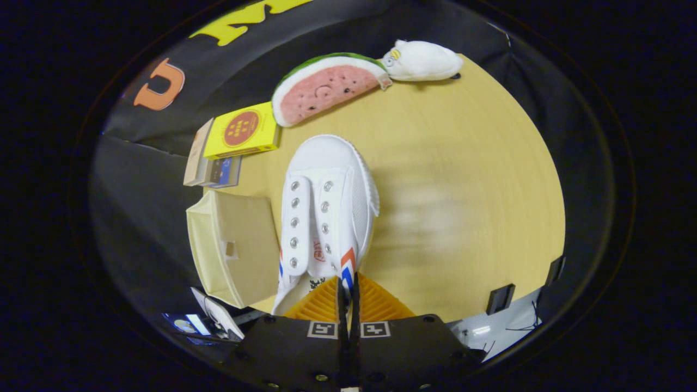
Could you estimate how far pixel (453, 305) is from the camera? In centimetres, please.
22.8 cm.
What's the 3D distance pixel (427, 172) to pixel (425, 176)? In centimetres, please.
0.9 cm.
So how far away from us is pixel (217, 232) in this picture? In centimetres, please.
22.2 cm.
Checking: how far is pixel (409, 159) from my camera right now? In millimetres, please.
300 mm.
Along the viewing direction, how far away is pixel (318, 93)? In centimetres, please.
26.9 cm.
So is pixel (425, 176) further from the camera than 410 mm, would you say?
No.
